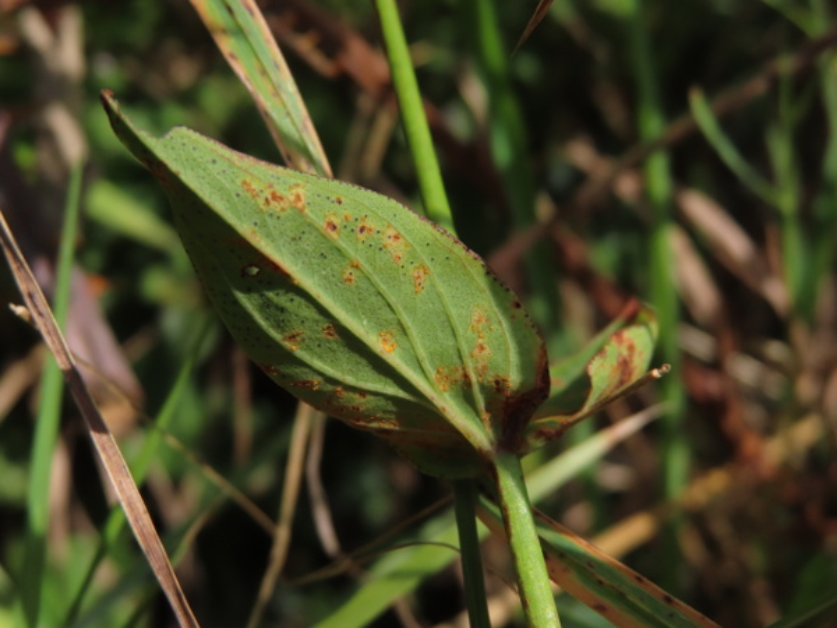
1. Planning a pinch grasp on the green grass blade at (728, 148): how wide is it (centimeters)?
about 0.2 centimeters
